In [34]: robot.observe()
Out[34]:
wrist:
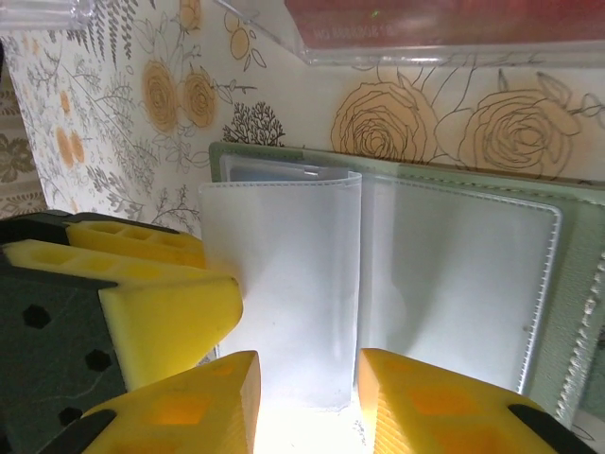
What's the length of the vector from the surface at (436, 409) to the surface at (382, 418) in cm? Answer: 1.0 centimetres.
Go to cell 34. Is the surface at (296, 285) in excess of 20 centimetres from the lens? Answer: Nope.
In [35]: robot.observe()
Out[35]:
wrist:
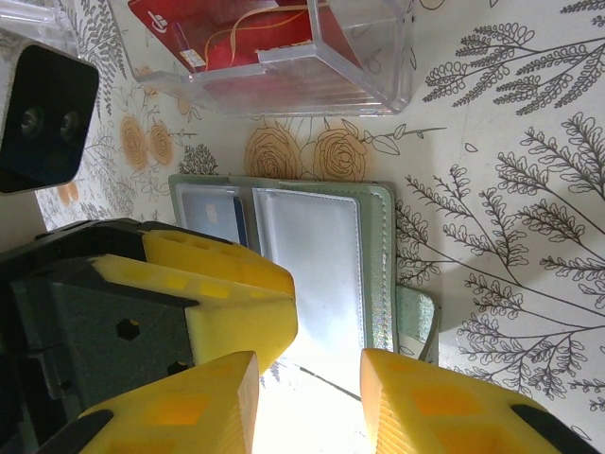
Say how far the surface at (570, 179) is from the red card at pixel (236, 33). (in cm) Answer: 11.4 centimetres.
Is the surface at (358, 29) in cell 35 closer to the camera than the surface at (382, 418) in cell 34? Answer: Nope.
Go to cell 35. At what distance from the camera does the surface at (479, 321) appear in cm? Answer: 13.1 centimetres.
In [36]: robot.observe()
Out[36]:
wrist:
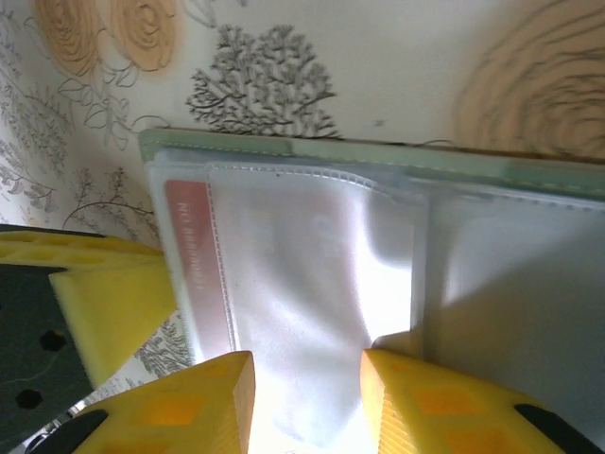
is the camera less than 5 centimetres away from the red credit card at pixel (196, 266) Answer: Nope.
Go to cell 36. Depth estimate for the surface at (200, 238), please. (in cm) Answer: 10.8 centimetres.
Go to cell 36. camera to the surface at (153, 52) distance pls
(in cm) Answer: 10.1 centimetres.
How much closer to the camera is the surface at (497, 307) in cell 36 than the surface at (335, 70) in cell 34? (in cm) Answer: 5.5 centimetres.
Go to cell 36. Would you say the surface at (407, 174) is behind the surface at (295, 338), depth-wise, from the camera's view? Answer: Nope.
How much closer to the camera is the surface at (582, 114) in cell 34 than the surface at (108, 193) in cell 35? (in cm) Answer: 24.6 centimetres.
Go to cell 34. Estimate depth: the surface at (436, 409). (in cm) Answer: 6.7 centimetres.
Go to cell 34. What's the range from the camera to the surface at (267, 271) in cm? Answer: 12.0 centimetres.
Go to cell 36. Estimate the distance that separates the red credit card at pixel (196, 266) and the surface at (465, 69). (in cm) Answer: 8.9 centimetres.
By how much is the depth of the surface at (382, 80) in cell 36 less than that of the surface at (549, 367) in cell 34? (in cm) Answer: 2.9 centimetres.
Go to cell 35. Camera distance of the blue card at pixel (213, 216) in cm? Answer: 20.4 centimetres.
